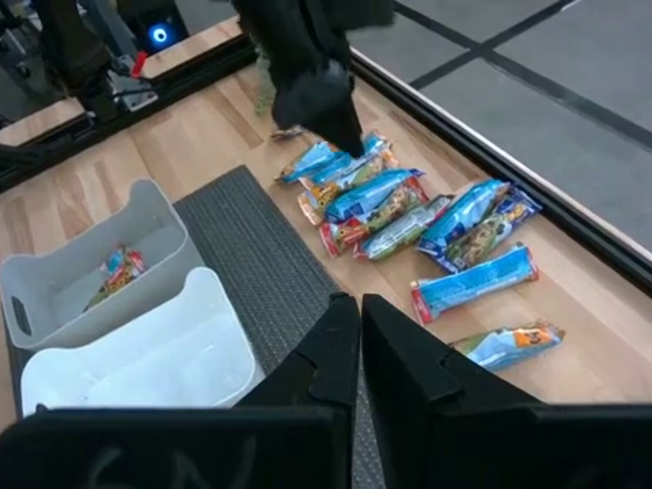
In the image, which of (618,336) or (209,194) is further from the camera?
(209,194)

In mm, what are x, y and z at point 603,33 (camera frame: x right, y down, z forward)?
(1234, -938, 1946)

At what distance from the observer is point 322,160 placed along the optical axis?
1.875 feet

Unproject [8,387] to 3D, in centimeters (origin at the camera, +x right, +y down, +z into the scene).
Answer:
(-34.9, 15.8, 48.3)

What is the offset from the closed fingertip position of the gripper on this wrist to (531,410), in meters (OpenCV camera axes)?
(0.008, -0.004, -0.071)

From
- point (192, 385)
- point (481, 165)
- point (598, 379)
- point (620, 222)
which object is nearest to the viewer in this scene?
point (598, 379)

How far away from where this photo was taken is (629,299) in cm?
41.2

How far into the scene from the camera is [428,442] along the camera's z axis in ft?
0.204

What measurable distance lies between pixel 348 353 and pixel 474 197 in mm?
448

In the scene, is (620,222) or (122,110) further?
(620,222)

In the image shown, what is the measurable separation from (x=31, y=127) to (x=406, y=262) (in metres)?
0.714

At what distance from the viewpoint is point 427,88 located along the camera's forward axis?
6.351 ft

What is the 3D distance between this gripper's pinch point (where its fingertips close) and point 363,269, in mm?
380

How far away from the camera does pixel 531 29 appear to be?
205.4 cm

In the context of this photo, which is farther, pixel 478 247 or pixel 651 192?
pixel 651 192

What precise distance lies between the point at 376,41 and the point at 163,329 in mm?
2145

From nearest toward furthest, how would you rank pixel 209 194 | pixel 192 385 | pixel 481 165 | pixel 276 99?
pixel 276 99 → pixel 192 385 → pixel 481 165 → pixel 209 194

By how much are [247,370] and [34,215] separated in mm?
441

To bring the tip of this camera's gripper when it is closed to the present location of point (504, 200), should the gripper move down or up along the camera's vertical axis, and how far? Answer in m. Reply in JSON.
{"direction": "up", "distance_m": 0.067}

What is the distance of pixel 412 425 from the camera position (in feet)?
0.226

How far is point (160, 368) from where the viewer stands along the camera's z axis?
1.497ft

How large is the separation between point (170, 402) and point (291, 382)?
422 millimetres

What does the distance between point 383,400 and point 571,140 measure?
1.830 meters

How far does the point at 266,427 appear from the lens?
0.113 ft

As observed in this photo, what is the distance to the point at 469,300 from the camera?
44.2 centimetres

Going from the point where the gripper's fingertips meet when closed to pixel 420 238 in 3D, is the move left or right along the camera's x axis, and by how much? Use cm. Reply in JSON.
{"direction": "right", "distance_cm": 9.2}

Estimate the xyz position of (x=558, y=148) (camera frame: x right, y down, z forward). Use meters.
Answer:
(0.854, -0.351, 1.616)
